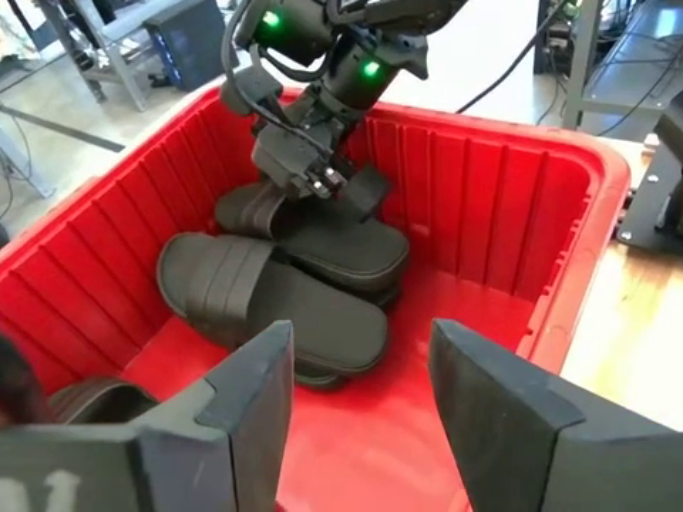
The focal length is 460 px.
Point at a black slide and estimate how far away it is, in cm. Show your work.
Location: (231, 289)
Opposite edges: (162, 252), (379, 360)
Size in the image = sqrt((379 - 162)^2 + (360 - 252)^2) = 242 px
True size: about 25.1 cm
Depth = focal length * true size / size in the image = 460 * 25.1 / 242 = 47.7 cm
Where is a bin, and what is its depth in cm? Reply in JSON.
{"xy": [504, 204], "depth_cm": 42.2}
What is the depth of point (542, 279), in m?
0.46
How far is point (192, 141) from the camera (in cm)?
51.8
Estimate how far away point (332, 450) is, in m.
0.44
